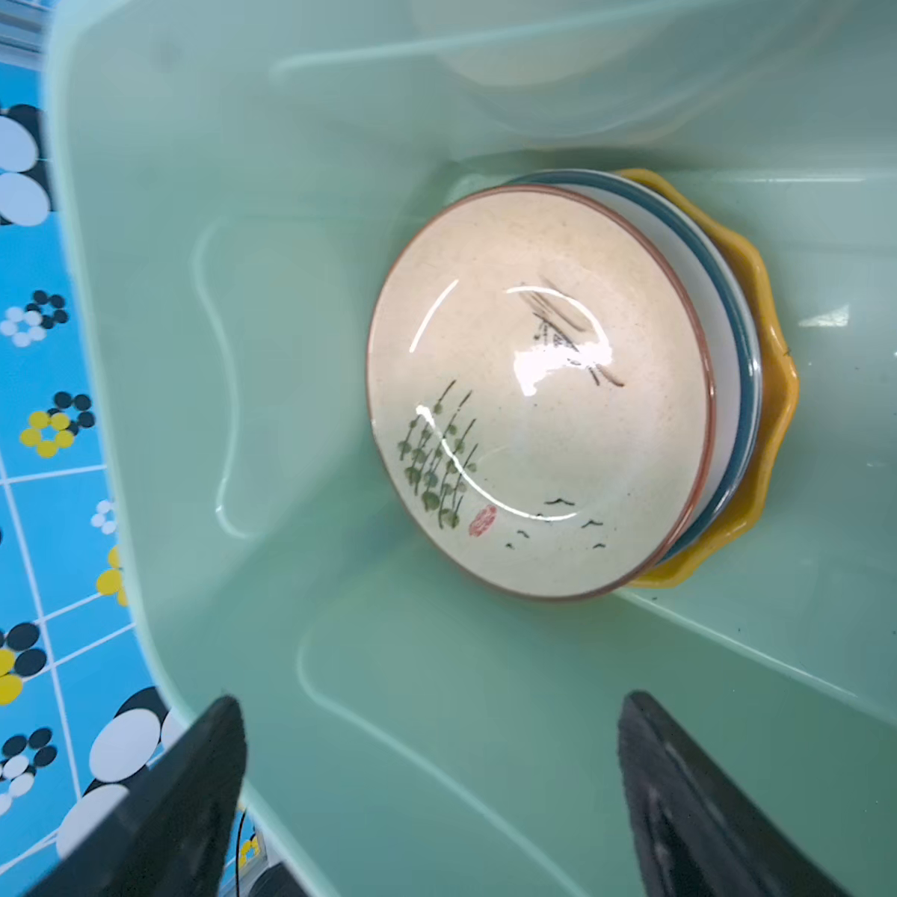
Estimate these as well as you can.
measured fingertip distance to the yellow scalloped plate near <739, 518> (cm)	17.4
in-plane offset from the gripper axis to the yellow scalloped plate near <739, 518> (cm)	right 13.2, down 3.2
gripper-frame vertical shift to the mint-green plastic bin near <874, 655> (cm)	down 8.0
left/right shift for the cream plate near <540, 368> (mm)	right 57
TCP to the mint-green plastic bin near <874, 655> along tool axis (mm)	87
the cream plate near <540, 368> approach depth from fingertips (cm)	16.2
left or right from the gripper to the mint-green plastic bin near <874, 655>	right
